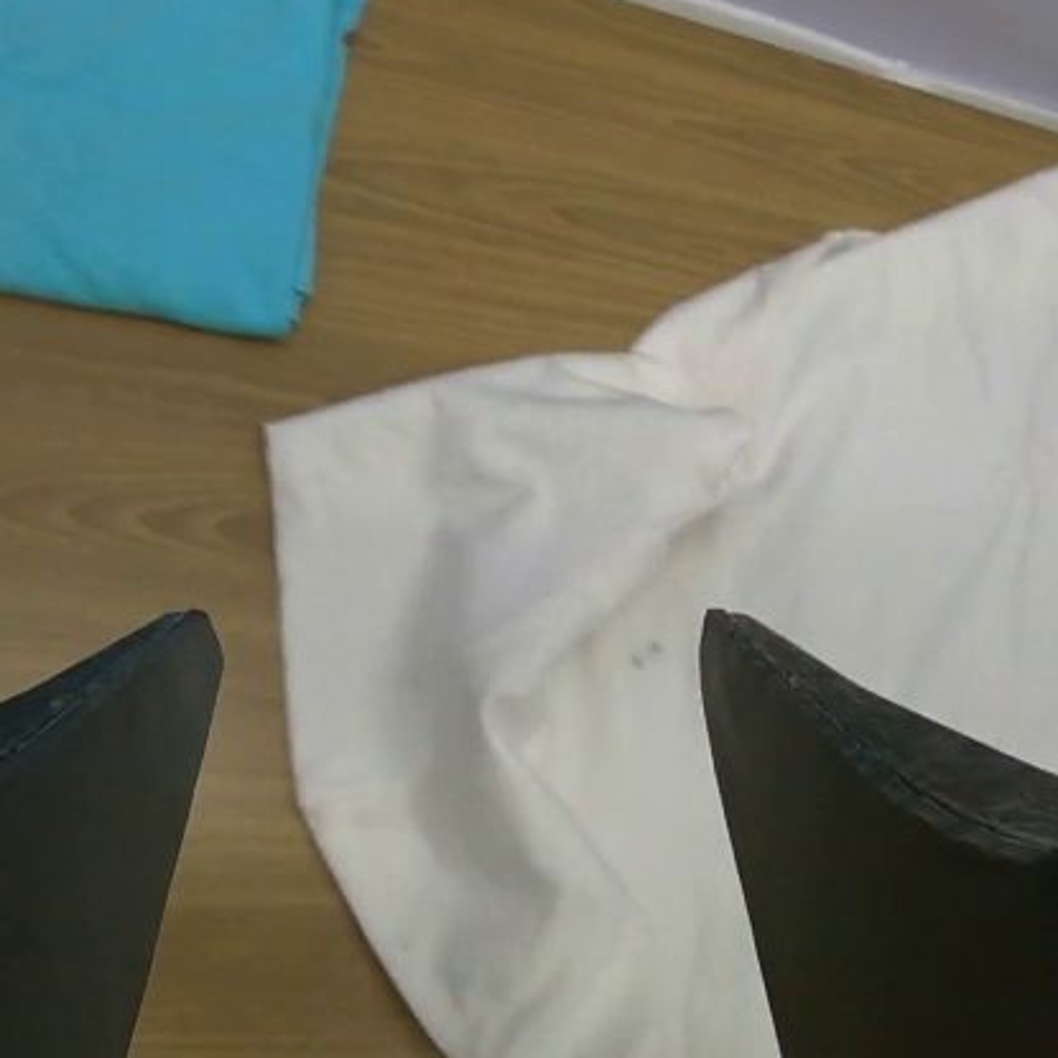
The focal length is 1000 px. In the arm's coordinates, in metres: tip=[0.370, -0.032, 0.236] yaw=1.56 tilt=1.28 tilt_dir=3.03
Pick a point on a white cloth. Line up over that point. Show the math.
White cloth: pixel (952, 444)
Going straight down, the gripper lands at: (288, 793)
Error right in the image ≈ 0.308 m
Error up in the image ≈ 0.172 m
Image right, in the arm's axes = (cos(yaw), sin(yaw)) = (cos(1.56), sin(1.56)) = (0.011, 1.000)
Image up, in the arm's axes = (-sin(yaw), cos(yaw)) = (-1.000, 0.011)
Move = error right × image right + error up × image up = 0.308 × (0.011, 1.000) + 0.172 × (-1.000, 0.011) = (-0.169, 0.310) m
Target = tip + move = (0.370, -0.032) + (-0.169, 0.310) = (0.201, 0.278) m
Length of the move = √((-0.169)² + 0.310²) = 0.353 m
Already lined up (within 0.02 m)? 0.353 ≥ 0.02, so no
